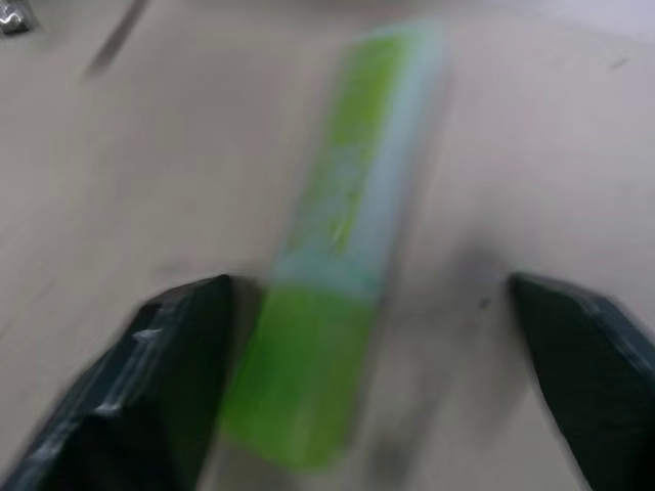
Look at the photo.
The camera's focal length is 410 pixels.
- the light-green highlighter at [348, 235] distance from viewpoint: 9.2 cm
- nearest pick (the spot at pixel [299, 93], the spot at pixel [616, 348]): The spot at pixel [616, 348]
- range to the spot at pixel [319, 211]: 9.7 cm
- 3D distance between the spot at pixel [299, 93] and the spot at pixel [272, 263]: 4.9 cm
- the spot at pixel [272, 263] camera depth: 9.8 cm
